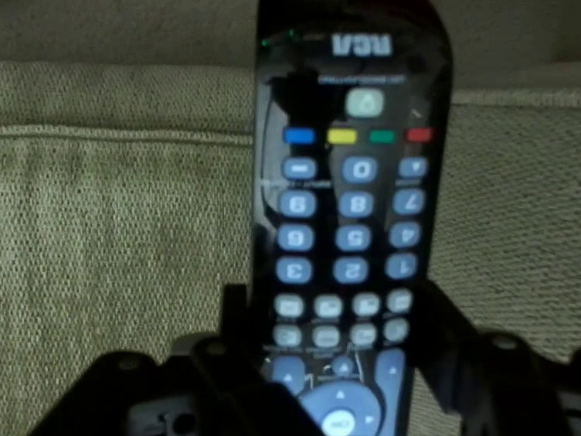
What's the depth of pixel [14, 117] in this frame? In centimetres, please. 30.9
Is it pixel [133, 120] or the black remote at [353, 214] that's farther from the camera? pixel [133, 120]
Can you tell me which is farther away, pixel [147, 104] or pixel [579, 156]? pixel [147, 104]
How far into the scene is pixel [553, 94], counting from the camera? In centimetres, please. 26.6
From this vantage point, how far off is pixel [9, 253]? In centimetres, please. 29.3
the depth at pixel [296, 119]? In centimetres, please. 13.1
